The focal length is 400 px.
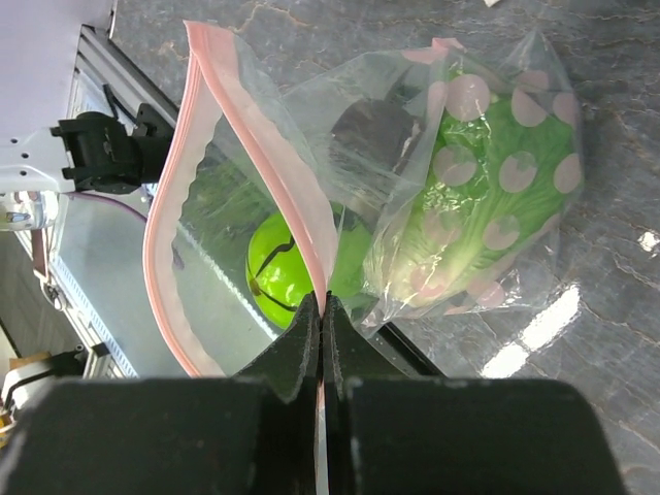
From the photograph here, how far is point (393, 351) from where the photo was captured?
16.53 inches

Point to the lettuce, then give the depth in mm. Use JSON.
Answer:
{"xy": [485, 195], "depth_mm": 230}

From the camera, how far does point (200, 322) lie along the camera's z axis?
603mm

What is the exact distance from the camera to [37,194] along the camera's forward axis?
2.601 feet

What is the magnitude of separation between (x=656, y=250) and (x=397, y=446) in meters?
0.334

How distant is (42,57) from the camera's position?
65.0 cm

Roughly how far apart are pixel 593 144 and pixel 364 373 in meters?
0.296

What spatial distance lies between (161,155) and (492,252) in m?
0.443

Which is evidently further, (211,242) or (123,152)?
(211,242)

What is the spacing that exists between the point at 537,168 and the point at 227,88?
0.188 metres

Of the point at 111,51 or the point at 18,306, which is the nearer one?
the point at 111,51

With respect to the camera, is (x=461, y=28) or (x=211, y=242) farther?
(x=211, y=242)

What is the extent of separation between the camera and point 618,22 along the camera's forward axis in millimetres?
269

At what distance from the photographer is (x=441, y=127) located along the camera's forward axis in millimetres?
228

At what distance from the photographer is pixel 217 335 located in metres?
0.585

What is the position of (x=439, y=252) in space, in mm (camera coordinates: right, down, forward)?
(66, 2, 238)

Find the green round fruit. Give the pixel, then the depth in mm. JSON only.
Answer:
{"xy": [276, 273], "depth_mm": 221}

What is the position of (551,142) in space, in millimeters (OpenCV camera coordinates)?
(134, -64, 241)

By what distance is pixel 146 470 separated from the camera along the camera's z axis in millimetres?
30
